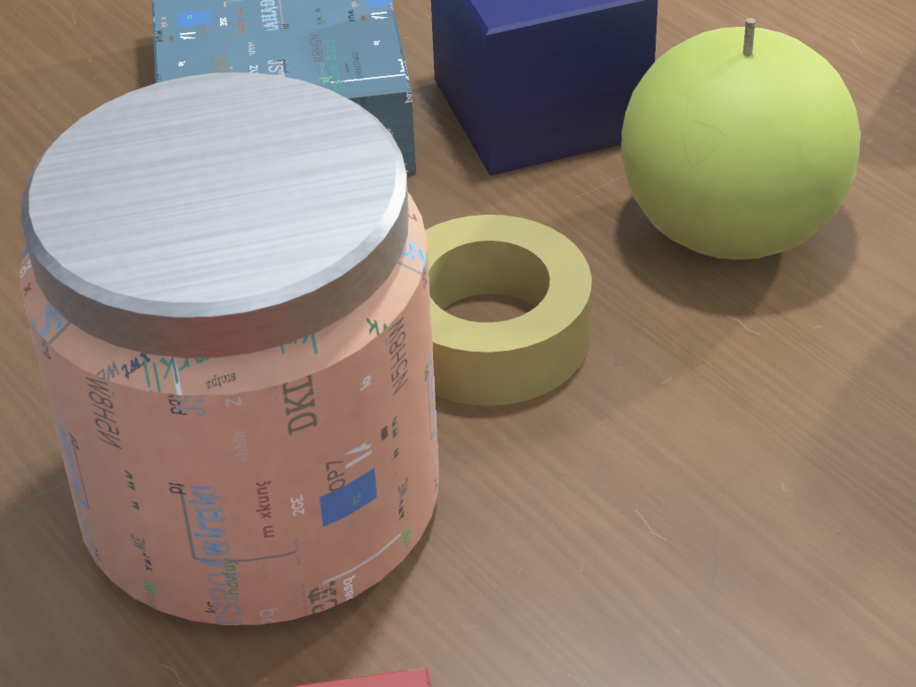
**What is the distance between the camera and the jar @ x=235, y=343?**
377 mm

**Is the distance from the camera to the spot at pixel x=768, y=230 greater than the distance to the spot at pixel x=106, y=186? (Y/N)**
Y

**Which one is less deep in the scene, the spot at pixel x=658, y=216 or the spot at pixel x=179, y=606?**
the spot at pixel x=179, y=606

**Camera-to-spot at pixel x=624, y=583 range?**
444 mm

**Find the distance between the spot at pixel x=470, y=293 and the camera.**
518 mm

**Now find how far the spot at pixel x=192, y=44 is from the jar @ x=235, y=343.**
202 mm

